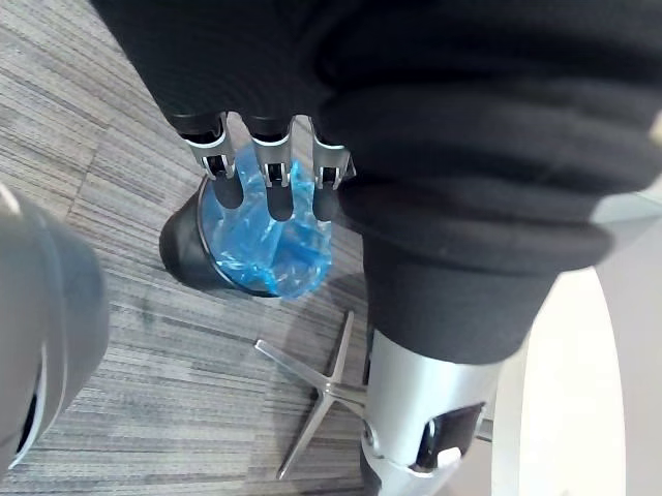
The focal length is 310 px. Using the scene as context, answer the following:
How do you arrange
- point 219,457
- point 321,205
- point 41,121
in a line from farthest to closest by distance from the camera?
point 219,457 → point 41,121 → point 321,205

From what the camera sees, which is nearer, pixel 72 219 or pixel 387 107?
pixel 387 107

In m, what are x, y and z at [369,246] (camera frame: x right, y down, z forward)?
(0.008, -0.003, 0.075)

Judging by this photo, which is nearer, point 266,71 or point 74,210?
point 266,71

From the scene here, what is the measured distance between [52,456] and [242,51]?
0.690 metres

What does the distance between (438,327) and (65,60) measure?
730mm

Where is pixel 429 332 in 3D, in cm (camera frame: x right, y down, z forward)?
(2.1, 1.7, 7.2)

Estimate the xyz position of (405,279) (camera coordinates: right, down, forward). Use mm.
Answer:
(15, 5, 69)

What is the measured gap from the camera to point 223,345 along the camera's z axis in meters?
0.657

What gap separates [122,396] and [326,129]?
658 mm

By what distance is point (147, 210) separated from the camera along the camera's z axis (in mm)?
569

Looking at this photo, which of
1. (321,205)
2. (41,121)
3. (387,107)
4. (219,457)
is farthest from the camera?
(219,457)

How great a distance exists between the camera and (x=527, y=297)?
0.067 meters

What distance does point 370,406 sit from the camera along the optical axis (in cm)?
9.6

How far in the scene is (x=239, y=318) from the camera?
68.3 cm

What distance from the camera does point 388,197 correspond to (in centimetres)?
6.4

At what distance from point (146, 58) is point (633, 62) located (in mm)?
89

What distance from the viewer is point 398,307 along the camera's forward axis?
7.4 cm

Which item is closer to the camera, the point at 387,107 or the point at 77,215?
the point at 387,107

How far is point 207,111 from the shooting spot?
84mm

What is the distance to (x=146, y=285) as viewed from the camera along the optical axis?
1.862 feet

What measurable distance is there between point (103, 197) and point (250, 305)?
0.337m

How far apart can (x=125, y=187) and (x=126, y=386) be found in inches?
13.78
